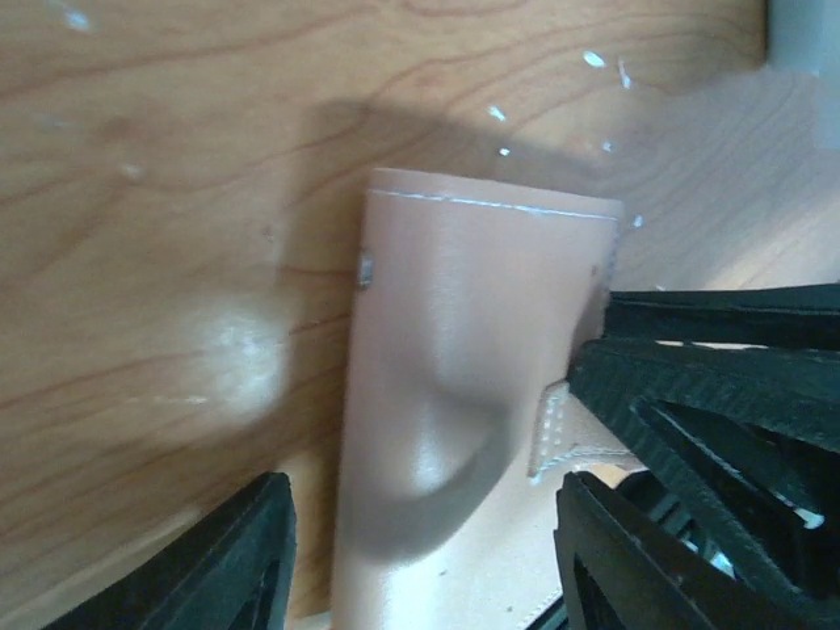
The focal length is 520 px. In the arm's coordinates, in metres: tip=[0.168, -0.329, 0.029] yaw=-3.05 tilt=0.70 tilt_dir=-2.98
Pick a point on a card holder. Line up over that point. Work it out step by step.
Card holder: at (473, 381)
Going straight down, the gripper lands at: (420, 502)
Gap right in the image ≈ 0.014 m
Gap up in the image ≈ 0.021 m
Image right, in the arm's axes = (cos(yaw), sin(yaw)) = (cos(-3.05), sin(-3.05)) = (-0.996, -0.091)
Image up, in the arm's axes = (-sin(yaw), cos(yaw)) = (0.091, -0.996)
Move = gap right · image right + gap up · image up = 0.014 · (-0.996, -0.091) + 0.021 · (0.091, -0.996) = (-0.012, -0.022) m
New position = tip + move = (0.168, -0.329) + (-0.012, -0.022) = (0.156, -0.351) m
Length of the move = √((-0.012)² + (-0.022)²) = 0.025 m
Lined up before the move (within 0.02 m)? 0.025 ≥ 0.02, so no
